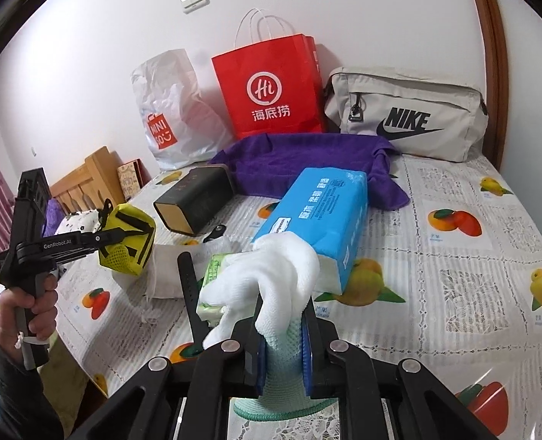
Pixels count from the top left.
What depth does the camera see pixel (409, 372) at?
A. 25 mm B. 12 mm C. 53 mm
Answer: C. 53 mm
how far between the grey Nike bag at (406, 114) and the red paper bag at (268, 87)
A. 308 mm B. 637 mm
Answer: A. 308 mm
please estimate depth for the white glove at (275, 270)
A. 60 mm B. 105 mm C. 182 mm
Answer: B. 105 mm
